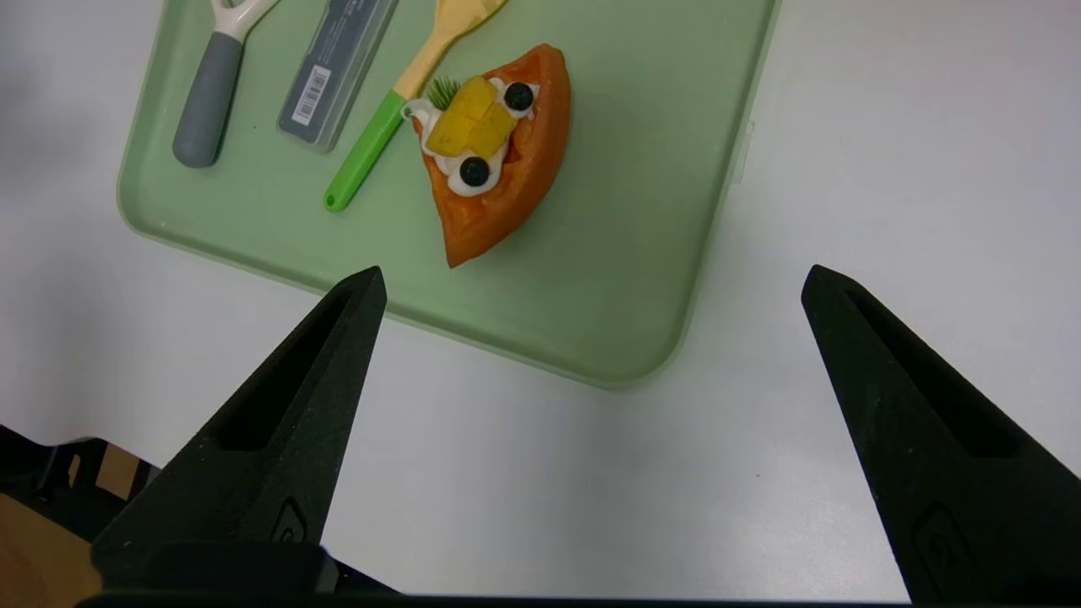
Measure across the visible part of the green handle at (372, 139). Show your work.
Physical size ≈ 7.6 cm
Endpoints: (328, 210), (400, 97)
Size in pixels = sqrt((400 - 328)^2 + (210 - 97)^2) = 134 px
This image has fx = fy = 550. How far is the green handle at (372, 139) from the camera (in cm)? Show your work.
Distance from the camera = focal length * physical size / size in pixels = 550 * 7.6 / 134 = 31.2 cm
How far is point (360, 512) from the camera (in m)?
0.305
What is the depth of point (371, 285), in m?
0.110
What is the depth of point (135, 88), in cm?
38.1
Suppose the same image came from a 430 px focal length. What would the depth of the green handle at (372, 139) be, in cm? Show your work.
Distance from the camera = focal length * physical size / size in pixels = 430 * 7.6 / 134 = 24.4 cm
